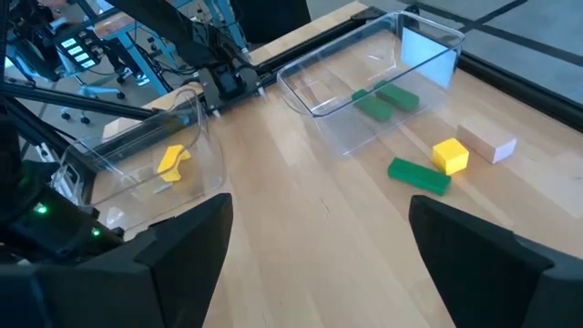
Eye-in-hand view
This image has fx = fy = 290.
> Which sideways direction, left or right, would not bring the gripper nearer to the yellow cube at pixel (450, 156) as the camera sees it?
Left.
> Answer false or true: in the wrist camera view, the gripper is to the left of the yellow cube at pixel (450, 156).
True.
